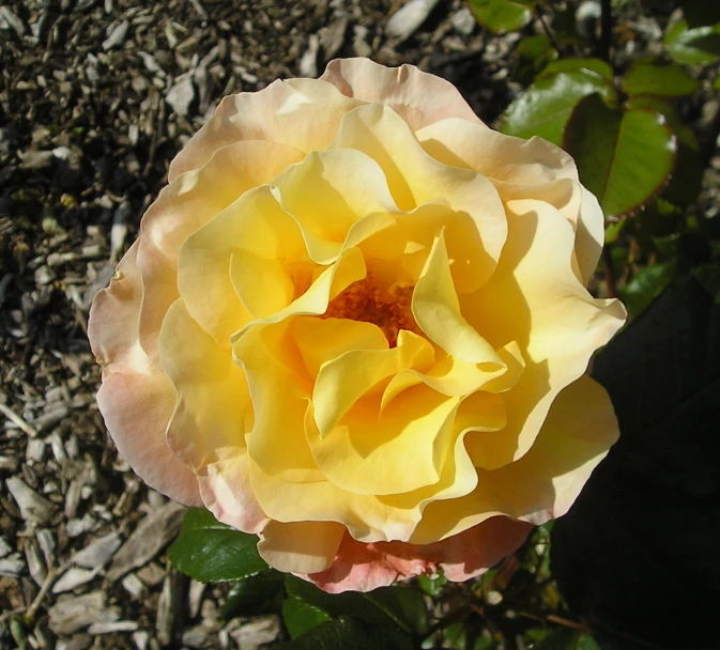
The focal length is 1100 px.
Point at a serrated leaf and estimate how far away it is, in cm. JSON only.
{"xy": [368, 604], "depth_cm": 26.5}
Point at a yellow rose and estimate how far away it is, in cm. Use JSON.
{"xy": [364, 328], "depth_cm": 21.3}
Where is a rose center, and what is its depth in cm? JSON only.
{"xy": [376, 307], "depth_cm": 23.5}
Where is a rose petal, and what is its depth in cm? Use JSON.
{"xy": [539, 321], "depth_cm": 20.4}
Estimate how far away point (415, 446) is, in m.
0.20
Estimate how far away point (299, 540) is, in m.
0.21
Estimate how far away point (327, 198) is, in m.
0.21
